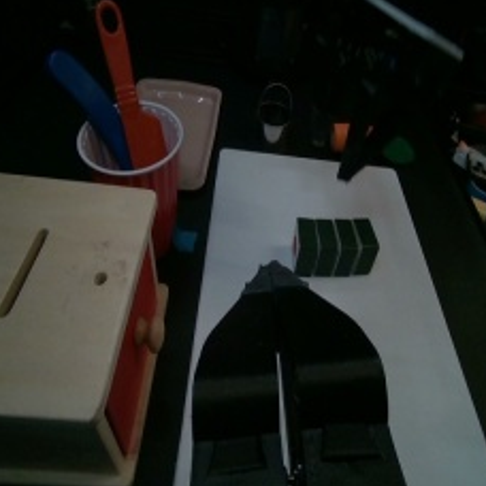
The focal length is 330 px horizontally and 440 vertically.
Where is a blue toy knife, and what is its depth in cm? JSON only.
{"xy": [84, 92], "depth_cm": 29.3}
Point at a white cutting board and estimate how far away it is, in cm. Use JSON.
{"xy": [427, 359], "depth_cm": 32.4}
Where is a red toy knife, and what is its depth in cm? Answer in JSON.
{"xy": [114, 60], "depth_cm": 31.1}
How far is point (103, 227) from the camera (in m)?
0.234
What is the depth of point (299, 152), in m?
0.514
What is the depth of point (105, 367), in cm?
17.7
